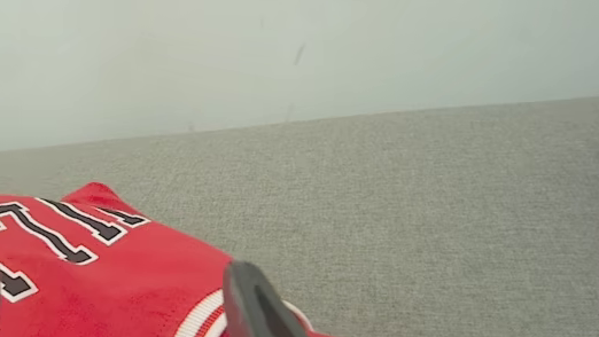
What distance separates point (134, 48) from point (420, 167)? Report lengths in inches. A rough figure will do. 13 inches.
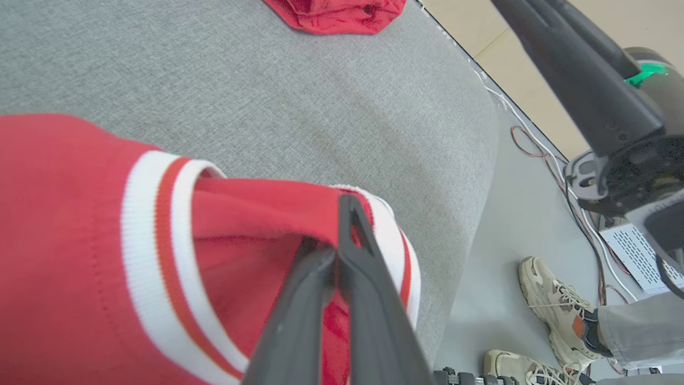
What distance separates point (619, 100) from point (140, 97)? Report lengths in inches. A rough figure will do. 8 inches.
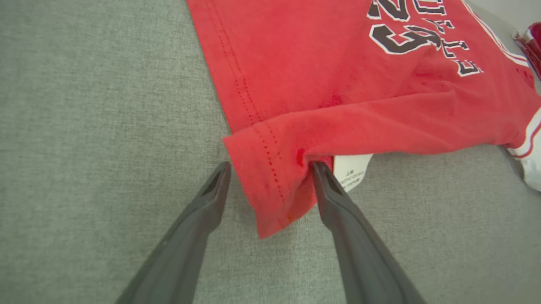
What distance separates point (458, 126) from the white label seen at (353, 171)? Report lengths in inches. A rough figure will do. 4 inches.
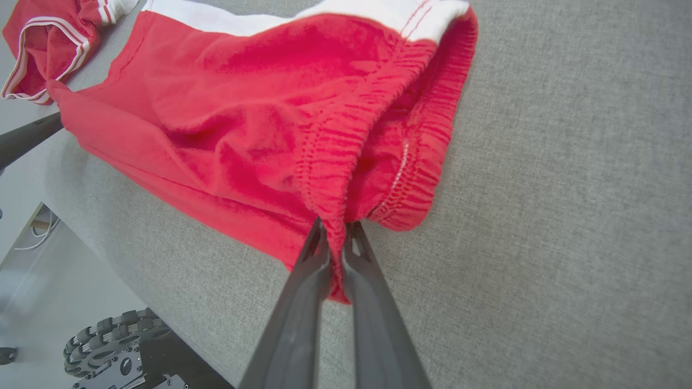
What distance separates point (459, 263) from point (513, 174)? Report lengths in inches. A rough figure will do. 2 inches.
